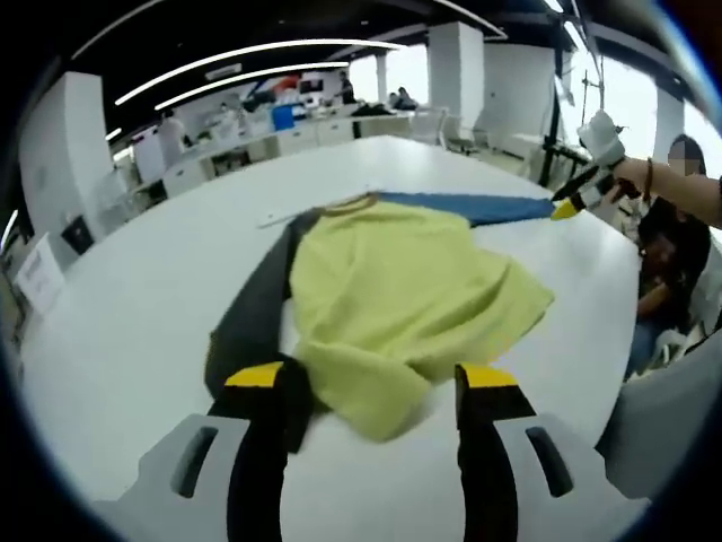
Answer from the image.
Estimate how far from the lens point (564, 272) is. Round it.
28 cm.

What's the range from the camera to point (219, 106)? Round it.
405 cm.

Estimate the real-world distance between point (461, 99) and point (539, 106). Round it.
154 cm.

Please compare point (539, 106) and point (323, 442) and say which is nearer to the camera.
Point (323, 442).

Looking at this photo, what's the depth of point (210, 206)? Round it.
54 cm.

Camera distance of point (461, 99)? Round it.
313 cm.

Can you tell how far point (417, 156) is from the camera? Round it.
75 cm.

